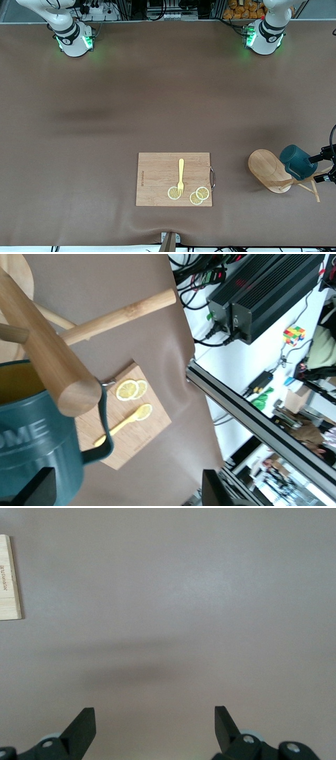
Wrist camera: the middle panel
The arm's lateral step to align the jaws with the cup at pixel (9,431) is 2.6 inches left.
